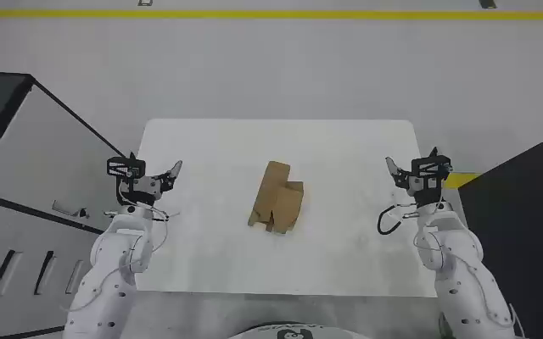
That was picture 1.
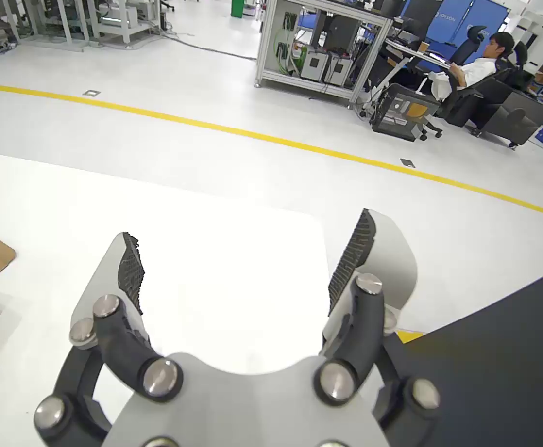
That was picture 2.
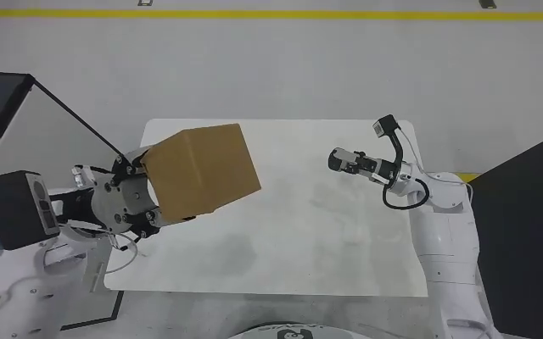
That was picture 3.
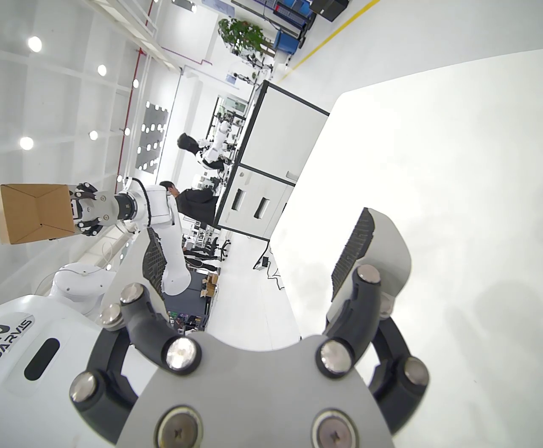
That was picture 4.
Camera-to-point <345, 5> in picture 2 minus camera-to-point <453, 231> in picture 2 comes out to 0.5 m.
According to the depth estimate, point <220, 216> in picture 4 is 1.1 m from the camera.
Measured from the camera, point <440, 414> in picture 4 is 0.2 m away.
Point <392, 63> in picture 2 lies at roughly 2.5 m from the camera.
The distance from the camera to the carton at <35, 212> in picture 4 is 0.3 m.
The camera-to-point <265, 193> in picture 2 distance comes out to 1.5 m.
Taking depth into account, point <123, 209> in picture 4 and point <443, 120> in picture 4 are 0.6 m apart.
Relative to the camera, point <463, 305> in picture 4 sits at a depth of 0.2 m.
